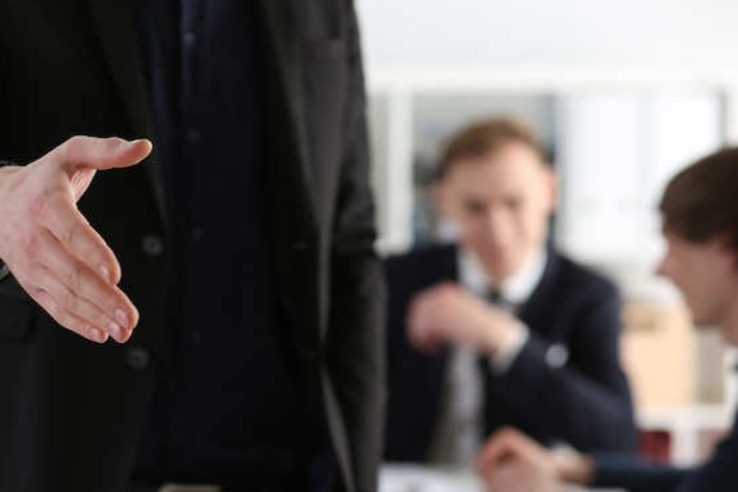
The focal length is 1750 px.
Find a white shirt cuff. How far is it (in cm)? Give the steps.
Pixel: (509, 349)
Edges: (494, 373), (525, 325)
Apparent size = √((525 − 494)² + (373 − 325)²) = 57 px
True size ≈ 10.3 cm
Distance = focal length × true size / apparent size = 1750 × 10.3 / 57 = 316.2 cm
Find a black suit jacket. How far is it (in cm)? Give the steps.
Pixel: (529, 380)
Edges: (390, 353), (620, 369)
Apparent size = √((620 − 390)² + (369 − 353)²) = 231 px
True size ≈ 42.8 cm
Distance = focal length × true size / apparent size = 1750 × 42.8 / 231 = 324.2 cm
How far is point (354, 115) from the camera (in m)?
2.08
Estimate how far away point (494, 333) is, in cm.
313.2
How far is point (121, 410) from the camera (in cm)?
189.4
